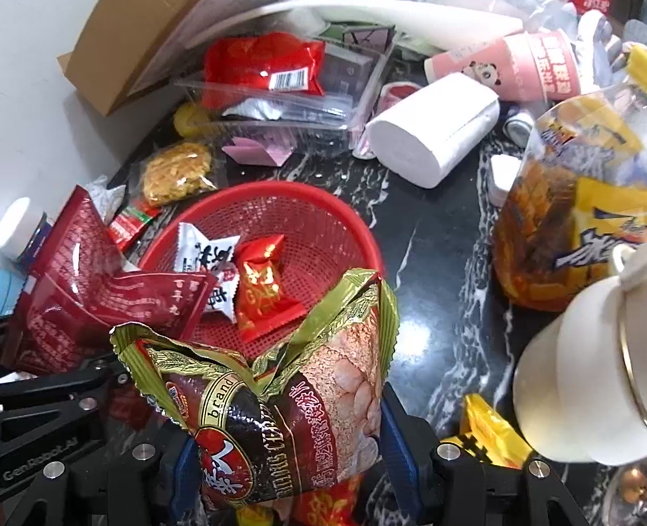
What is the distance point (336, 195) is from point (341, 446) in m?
0.244

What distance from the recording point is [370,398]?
8.8cm

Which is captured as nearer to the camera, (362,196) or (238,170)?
(362,196)

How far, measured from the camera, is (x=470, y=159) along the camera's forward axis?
299 mm

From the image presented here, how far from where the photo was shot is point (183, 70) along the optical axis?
28.8cm

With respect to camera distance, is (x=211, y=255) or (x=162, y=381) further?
(x=211, y=255)

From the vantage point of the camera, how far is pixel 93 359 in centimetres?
11.6

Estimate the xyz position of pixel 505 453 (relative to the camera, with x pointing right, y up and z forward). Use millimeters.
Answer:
(110, -106, 143)

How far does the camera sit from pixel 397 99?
35.5 cm

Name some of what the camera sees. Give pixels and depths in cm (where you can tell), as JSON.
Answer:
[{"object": "table", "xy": [440, 280], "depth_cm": 23.8}, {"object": "white star-cornered candy", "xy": [204, 263], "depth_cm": 22.2}, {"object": "yellow packet", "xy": [492, 433], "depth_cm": 14.7}, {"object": "green-and-brown cracker bag", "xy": [287, 395], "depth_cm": 7.7}, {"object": "red packet", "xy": [92, 301], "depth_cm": 11.8}, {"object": "kettle", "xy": [618, 375]}]

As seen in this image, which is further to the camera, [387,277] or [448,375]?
[387,277]

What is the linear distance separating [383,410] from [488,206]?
0.793ft

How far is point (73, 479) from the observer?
50mm

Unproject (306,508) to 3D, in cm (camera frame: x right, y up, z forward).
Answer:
(-0.7, -13.6, 14.3)

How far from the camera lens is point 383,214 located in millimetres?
277

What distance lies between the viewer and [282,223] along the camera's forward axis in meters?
0.242

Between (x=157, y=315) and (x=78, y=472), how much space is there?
92 millimetres

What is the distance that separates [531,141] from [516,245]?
6.8 cm
